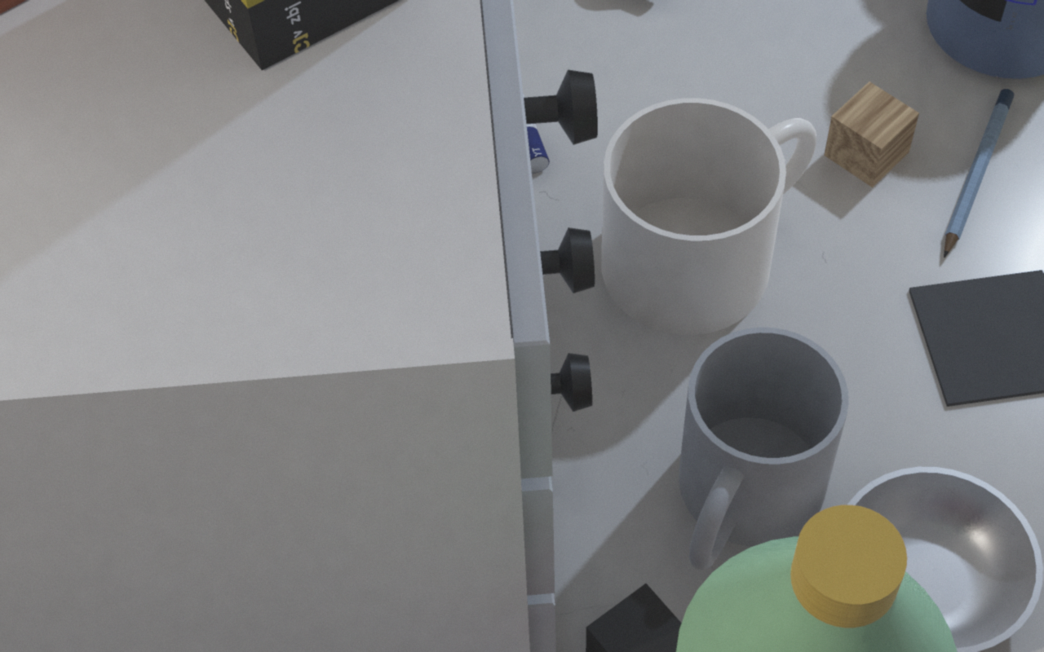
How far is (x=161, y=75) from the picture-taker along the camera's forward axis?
22.98 inches

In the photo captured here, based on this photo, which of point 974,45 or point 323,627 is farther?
point 974,45

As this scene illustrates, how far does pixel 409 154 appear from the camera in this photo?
562 mm

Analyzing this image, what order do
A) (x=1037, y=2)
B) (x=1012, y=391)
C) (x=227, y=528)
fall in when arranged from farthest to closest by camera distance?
(x=1037, y=2)
(x=1012, y=391)
(x=227, y=528)

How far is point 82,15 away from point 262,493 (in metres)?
0.179

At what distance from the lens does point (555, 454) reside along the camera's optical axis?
0.844 metres

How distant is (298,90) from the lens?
1.898ft

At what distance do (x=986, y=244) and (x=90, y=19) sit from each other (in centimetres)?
50.5

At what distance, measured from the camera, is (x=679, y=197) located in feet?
3.030

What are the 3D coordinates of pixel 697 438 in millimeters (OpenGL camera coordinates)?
(78, -50, -767)

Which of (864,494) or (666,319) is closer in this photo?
(864,494)

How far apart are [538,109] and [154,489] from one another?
0.197 meters

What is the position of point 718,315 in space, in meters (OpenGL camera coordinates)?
(0.099, 0.005, -0.869)

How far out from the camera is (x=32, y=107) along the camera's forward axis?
577mm

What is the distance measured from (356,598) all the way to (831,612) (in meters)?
0.234

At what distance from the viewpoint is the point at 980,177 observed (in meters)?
0.924

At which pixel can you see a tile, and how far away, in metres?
(984,336), 0.872 metres

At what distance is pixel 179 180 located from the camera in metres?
0.559
